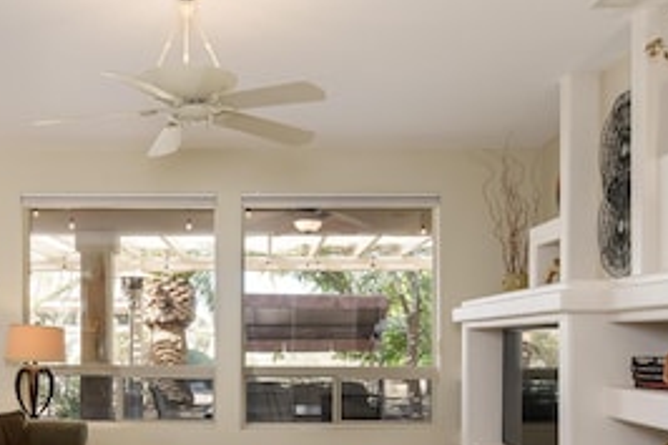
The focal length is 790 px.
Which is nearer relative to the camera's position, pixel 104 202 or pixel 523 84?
pixel 523 84

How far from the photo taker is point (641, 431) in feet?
11.0

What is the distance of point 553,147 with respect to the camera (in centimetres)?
572

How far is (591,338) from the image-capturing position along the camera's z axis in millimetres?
3404

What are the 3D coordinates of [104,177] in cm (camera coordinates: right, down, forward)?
(-164, -31, 559)

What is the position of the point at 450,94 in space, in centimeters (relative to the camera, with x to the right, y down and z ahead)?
(62, -68, 465)

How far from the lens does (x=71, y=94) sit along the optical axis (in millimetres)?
4401

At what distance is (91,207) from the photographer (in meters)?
5.65

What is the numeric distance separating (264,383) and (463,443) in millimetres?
1486

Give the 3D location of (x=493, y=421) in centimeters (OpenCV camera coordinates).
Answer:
(94, 119, 475)

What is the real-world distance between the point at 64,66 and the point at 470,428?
120 inches

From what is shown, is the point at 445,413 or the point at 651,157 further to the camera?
the point at 445,413

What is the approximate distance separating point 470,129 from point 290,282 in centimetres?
158

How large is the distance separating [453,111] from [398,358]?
177 cm

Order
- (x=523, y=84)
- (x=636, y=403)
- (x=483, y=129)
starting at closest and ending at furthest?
1. (x=636, y=403)
2. (x=523, y=84)
3. (x=483, y=129)

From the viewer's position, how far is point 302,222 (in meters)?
5.80

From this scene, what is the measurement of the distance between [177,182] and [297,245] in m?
0.97

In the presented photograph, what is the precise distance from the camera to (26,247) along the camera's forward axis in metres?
5.50

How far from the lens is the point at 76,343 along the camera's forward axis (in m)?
5.52

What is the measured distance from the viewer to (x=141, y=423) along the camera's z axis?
17.6ft

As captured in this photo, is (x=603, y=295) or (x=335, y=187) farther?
(x=335, y=187)

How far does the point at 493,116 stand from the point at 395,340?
65.7 inches

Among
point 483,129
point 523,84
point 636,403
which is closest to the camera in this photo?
point 636,403
